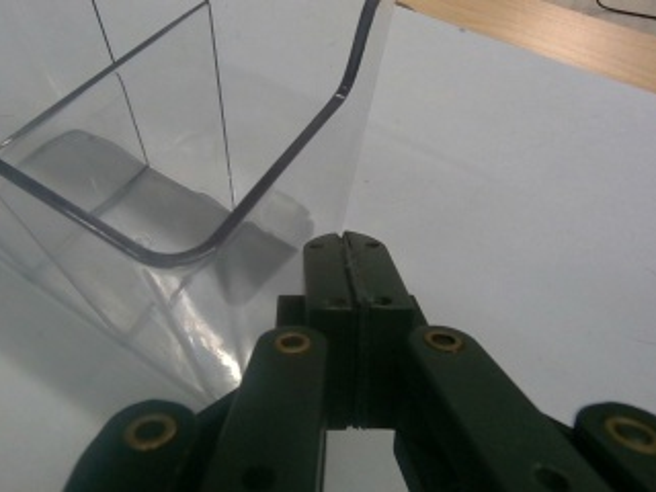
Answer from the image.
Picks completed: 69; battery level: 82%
So how far is the point at (x=175, y=206) from the spot at (x=91, y=419)? In cm, please. Answer in JSON.

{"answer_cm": 8.1}

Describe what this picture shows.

A closed black gripper is held over a white surface beside a clear, open plastic container, with a strip of light wood at the upper right.

How much distance lies between the spot at (x=624, y=87) and the spot at (x=138, y=347), point to point? In cm, please. Answer in JSON.

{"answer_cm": 25.1}

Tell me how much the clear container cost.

Can't tell from the photo.

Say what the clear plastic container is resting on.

The clear plastic container is resting on a white surface.

From where this photo was taken, how far away is the point at (x=175, y=206)? In cm, please. Answer in JSON.

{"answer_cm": 17.0}

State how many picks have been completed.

69 picks have been completed.

What's the depth to the spot at (x=138, y=347)? In cm, please. Answer in JSON.

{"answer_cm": 12.3}

